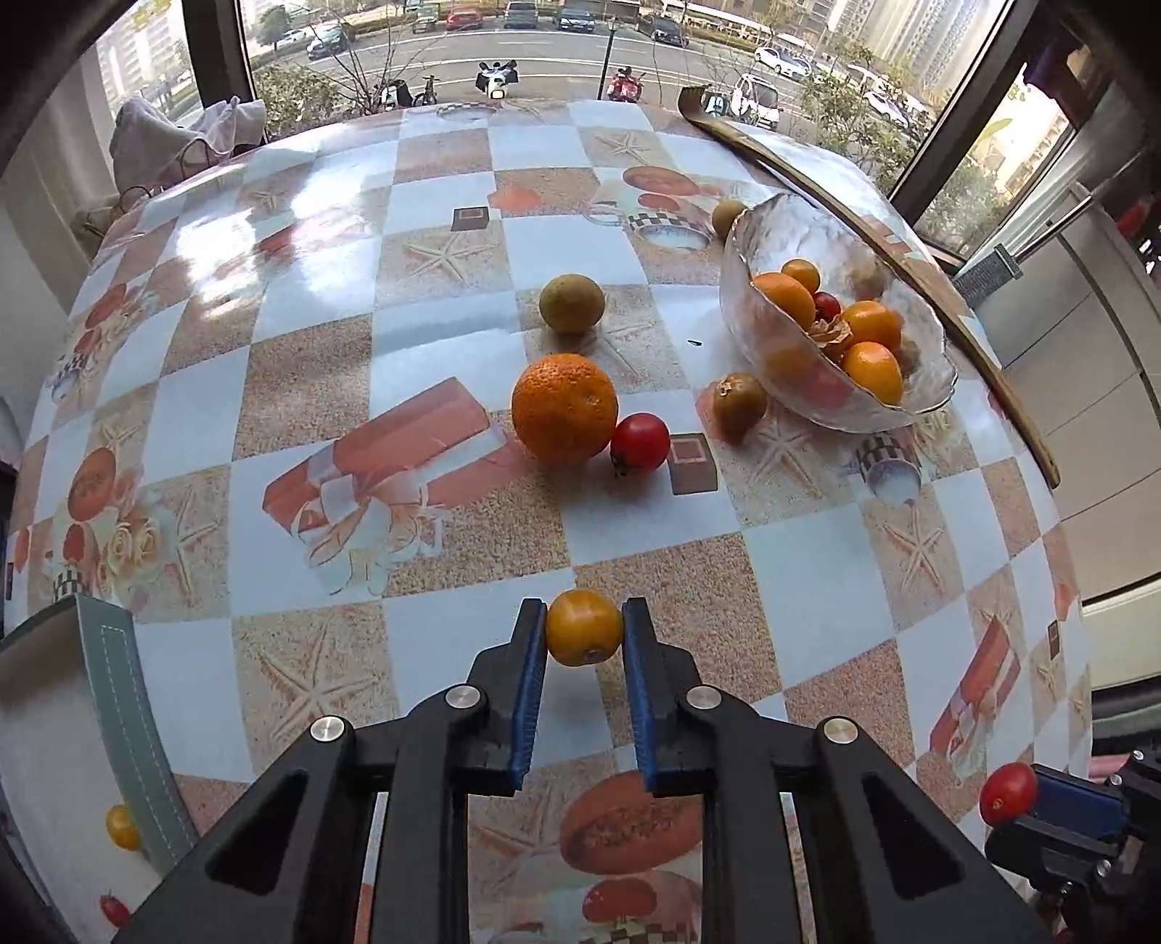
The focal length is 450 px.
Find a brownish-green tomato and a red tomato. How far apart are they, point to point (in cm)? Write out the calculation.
Brownish-green tomato: pixel (739, 398), depth: about 16.5 cm
Red tomato: pixel (638, 444), depth: about 15.1 cm
Difference across the image: about 4.7 cm
Depth difference = 16.5 - 15.1 = 1.4 cm
Straight-line distance = sqrt(difference across the image^2 + depth difference^2) = sqrt(4.7^2 + 1.4^2) = 4.9 cm
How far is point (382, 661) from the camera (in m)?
0.130
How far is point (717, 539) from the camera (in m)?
0.162
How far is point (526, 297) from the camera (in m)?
0.190
